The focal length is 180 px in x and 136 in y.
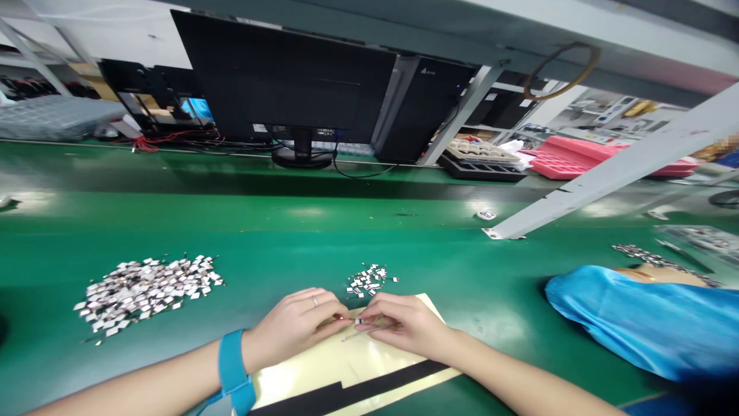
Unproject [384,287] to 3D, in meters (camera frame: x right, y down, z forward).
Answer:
(0.022, 0.168, 0.291)

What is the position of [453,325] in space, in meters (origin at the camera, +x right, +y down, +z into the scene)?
(0.117, 0.223, 0.274)

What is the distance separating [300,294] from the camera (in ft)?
0.672

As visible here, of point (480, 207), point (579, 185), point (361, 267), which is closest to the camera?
point (361, 267)

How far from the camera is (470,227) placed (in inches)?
19.09

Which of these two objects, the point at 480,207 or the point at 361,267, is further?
the point at 480,207

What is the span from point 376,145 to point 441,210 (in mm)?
406

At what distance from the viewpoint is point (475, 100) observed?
1.841ft

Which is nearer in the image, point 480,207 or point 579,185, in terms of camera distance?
point 579,185

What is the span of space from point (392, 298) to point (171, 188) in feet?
2.661

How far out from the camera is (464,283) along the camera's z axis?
1.105 ft

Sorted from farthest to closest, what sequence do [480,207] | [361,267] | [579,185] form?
[480,207] → [579,185] → [361,267]

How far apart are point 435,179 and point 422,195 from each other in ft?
0.382

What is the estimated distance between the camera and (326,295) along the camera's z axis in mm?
205

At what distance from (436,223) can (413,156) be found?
15.44 inches

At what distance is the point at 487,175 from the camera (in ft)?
2.387

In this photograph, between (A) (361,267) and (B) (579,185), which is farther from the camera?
(B) (579,185)

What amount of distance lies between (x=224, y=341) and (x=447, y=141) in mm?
804

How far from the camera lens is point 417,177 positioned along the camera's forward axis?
0.685 metres

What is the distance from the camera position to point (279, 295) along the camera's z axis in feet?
0.786

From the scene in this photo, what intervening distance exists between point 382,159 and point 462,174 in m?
0.289

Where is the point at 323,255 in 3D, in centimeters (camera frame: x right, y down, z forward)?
(-8.4, 11.1, 31.3)

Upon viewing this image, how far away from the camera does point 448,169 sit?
0.732 meters
